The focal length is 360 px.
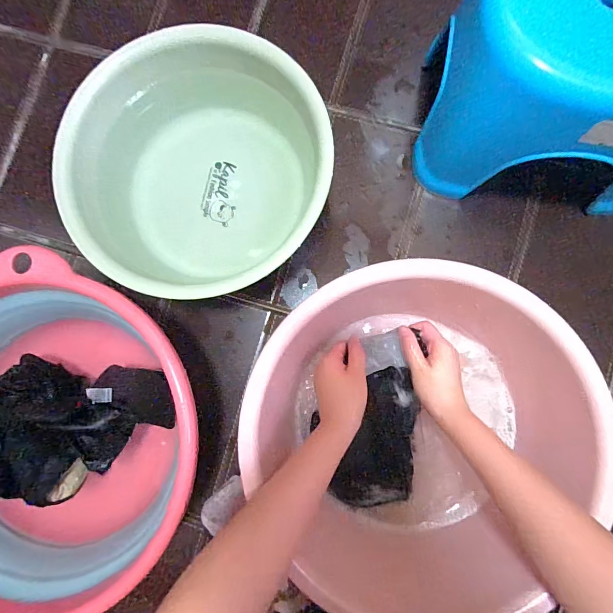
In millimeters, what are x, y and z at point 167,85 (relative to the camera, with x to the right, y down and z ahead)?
(-170, -271, 446)

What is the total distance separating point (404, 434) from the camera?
1.489 feet

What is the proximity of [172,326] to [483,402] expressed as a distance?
411 millimetres

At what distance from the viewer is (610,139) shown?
0.344m

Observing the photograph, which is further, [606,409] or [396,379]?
[396,379]

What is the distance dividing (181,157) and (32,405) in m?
0.350

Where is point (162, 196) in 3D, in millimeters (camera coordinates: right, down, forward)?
(-191, -145, 481)

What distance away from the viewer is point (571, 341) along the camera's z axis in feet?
1.120

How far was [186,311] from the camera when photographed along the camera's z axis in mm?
483

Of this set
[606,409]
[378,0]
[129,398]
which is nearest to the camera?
[606,409]

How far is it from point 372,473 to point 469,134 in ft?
1.431

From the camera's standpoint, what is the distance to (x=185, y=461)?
0.357 meters

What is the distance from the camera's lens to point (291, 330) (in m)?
0.362

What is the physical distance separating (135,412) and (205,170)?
32.1cm

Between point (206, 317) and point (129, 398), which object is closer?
point (129, 398)

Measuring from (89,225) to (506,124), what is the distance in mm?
498

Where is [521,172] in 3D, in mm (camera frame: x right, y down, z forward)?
(288, -179, 486)

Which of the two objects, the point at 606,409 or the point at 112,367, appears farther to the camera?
the point at 112,367

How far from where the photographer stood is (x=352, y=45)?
53.9 centimetres

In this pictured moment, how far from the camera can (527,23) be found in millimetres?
370

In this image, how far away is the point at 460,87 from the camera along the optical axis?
1.393 ft

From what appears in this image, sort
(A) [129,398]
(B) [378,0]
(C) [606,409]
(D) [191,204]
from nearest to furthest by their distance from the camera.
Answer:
(C) [606,409]
(A) [129,398]
(D) [191,204]
(B) [378,0]

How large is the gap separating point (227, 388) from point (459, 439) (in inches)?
11.72
